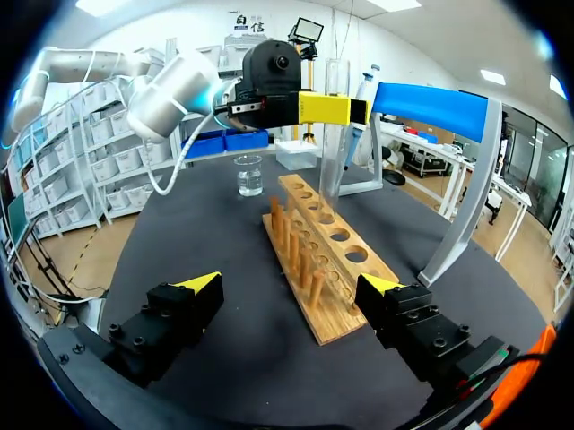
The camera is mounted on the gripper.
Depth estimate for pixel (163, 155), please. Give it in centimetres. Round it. About 156 cm
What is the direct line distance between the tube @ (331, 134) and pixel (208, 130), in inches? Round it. About 90 in
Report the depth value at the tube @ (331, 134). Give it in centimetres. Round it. About 15 cm
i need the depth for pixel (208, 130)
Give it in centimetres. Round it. About 199 cm
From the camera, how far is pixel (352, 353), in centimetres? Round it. About 15 cm
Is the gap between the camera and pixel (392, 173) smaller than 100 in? Yes
